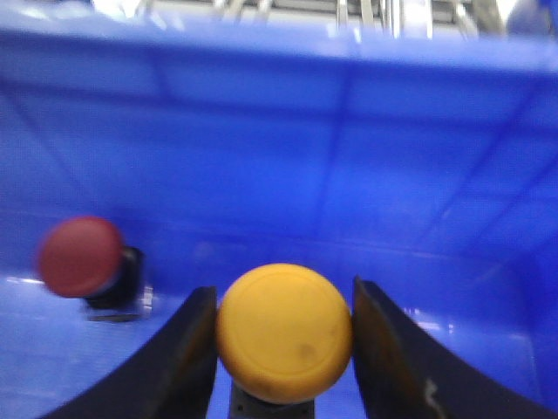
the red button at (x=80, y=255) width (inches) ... 1.3
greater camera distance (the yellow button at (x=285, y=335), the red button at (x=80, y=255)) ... red button
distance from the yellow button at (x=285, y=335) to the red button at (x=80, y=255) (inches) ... 5.0
